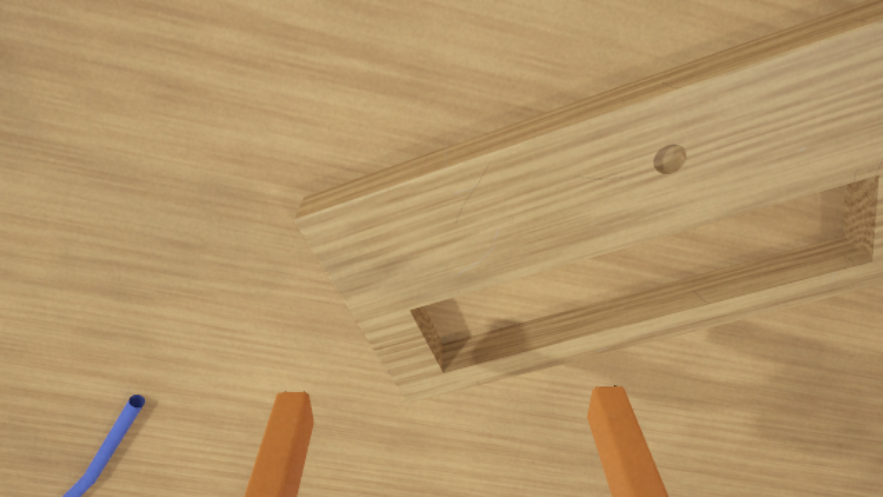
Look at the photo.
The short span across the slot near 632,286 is 28 millimetres.
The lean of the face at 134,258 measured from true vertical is 90 deg.
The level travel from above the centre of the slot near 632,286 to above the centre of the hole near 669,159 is 39 millimetres.
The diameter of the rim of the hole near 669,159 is 8 millimetres.
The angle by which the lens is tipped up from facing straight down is 34 deg.
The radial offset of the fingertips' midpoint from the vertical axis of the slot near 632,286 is 52 millimetres.
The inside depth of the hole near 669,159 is 4 millimetres.
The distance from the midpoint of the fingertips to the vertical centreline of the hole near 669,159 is 70 millimetres.
